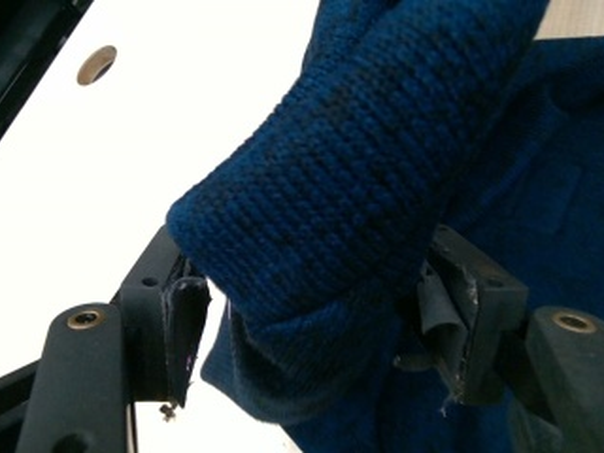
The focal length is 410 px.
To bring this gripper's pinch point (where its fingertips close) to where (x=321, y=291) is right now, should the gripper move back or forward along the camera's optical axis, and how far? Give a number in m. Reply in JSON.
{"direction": "back", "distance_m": 0.033}

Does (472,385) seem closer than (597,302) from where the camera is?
Yes

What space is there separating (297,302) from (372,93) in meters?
0.041

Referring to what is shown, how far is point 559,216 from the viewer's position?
17.2 centimetres

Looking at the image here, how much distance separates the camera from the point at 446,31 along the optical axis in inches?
2.79

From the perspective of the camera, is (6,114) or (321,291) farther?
(6,114)

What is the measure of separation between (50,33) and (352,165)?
1351 millimetres

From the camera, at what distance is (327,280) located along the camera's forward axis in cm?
7.9

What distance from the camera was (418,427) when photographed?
0.509ft

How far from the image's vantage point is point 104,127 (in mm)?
329

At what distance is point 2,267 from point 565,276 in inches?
14.17

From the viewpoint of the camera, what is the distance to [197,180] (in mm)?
264

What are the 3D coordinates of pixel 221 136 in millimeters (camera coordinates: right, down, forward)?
(-54, -60, 272)

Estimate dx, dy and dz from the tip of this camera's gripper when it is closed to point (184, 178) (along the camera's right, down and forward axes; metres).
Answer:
(-0.079, -0.040, 0.154)

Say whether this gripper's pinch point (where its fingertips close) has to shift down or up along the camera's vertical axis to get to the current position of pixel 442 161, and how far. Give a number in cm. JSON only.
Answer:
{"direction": "up", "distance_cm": 1.9}

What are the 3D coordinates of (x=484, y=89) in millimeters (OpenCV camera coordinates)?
(31, -24, 74)

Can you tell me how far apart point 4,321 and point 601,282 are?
13.48 inches

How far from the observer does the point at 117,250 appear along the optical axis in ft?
0.857

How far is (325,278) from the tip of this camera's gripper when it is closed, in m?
0.035

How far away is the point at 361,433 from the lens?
15.5cm

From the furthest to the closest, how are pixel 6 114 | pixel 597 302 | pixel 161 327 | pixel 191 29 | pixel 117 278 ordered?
1. pixel 6 114
2. pixel 191 29
3. pixel 117 278
4. pixel 597 302
5. pixel 161 327

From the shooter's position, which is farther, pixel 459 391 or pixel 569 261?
pixel 569 261

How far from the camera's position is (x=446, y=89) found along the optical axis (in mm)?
73

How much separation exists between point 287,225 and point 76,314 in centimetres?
4.0

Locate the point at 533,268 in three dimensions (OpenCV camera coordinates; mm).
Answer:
(90, 17, 168)

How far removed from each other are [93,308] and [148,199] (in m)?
0.218

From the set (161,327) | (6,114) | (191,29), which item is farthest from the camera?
(6,114)
